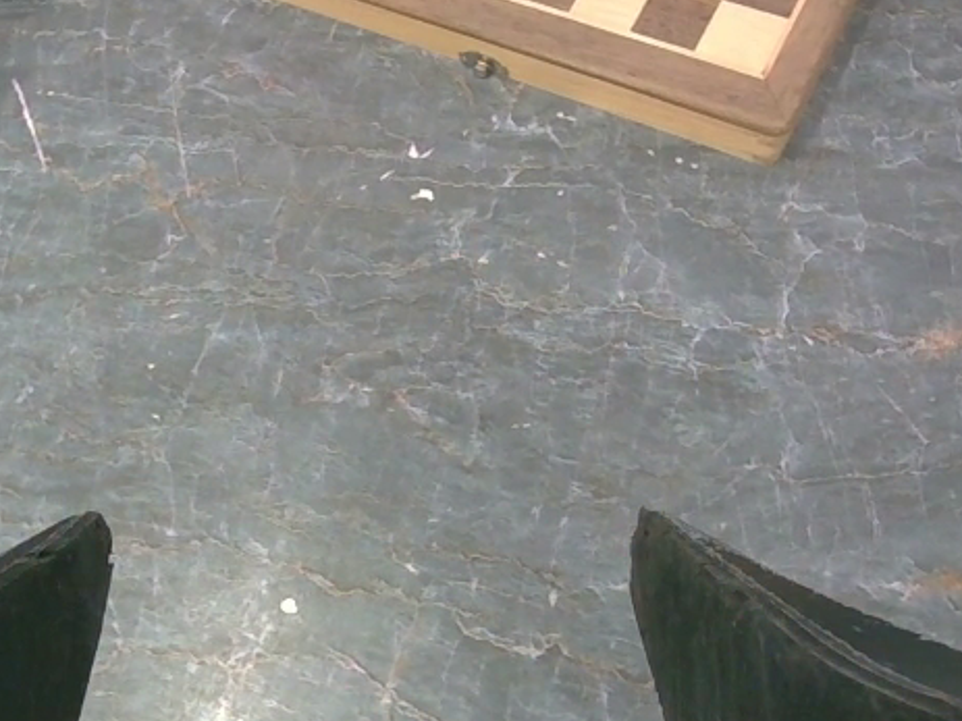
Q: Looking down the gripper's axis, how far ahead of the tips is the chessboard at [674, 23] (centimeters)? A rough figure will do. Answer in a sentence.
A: The along-axis distance from the fingertips to the chessboard at [674, 23] works out to 32 cm.
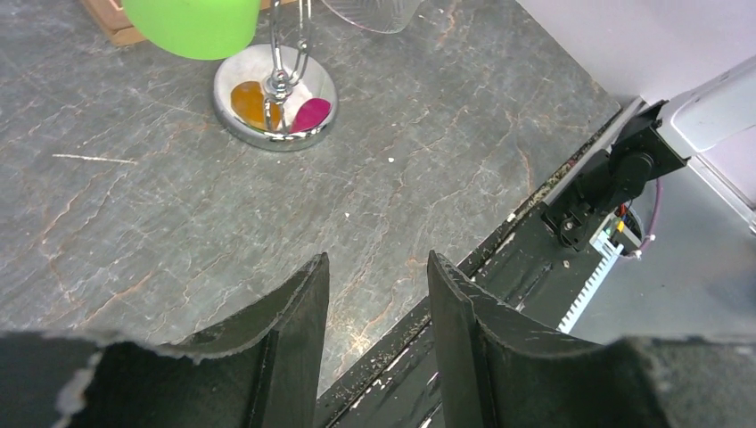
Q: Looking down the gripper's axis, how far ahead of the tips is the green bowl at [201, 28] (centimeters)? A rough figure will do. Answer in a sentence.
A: The along-axis distance from the fingertips to the green bowl at [201, 28] works out to 16 cm.
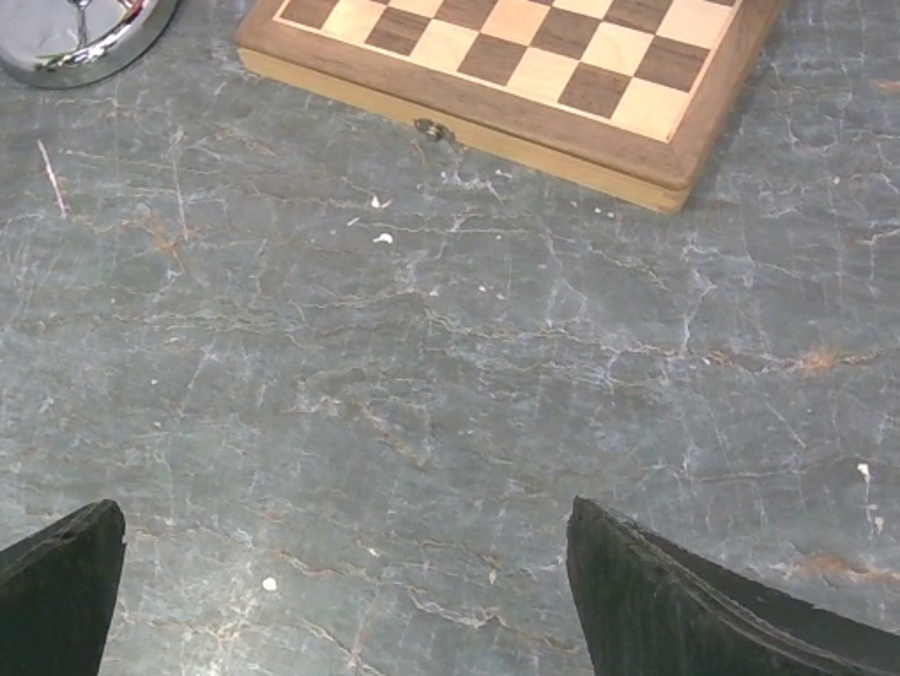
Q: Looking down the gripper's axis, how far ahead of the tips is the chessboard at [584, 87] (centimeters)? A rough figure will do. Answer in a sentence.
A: The along-axis distance from the fingertips to the chessboard at [584, 87] works out to 33 cm.
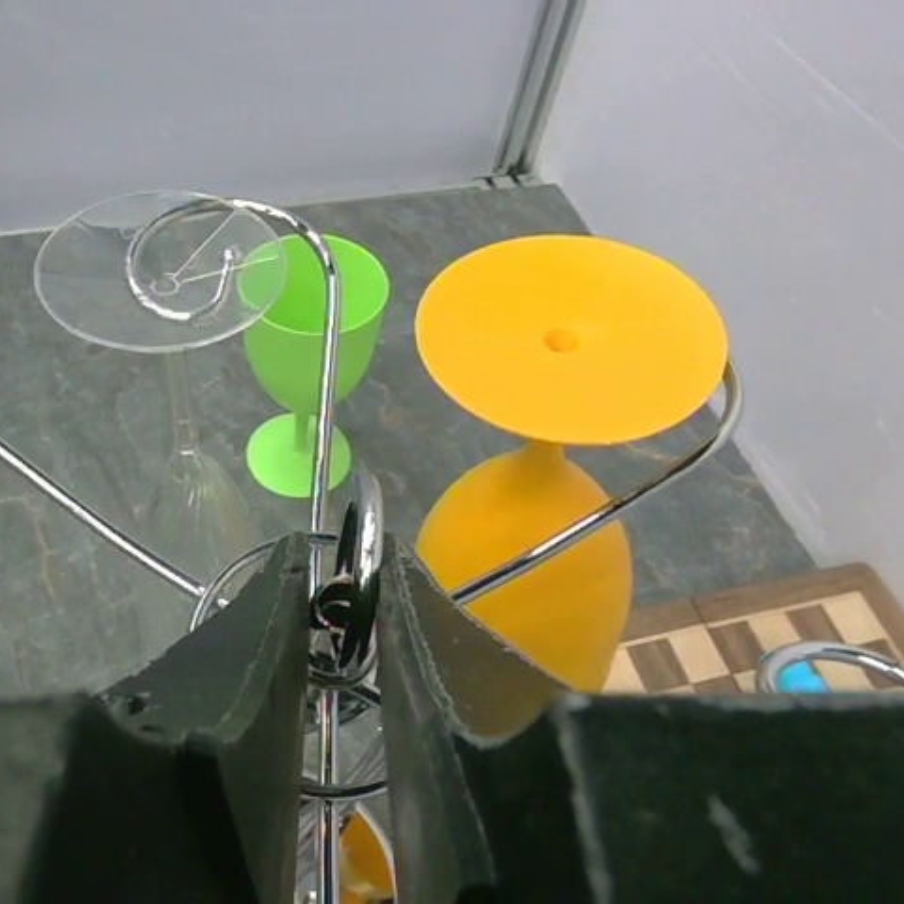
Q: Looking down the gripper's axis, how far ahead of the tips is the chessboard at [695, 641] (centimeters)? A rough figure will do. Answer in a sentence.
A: The along-axis distance from the fingertips to the chessboard at [695, 641] works out to 15 cm.
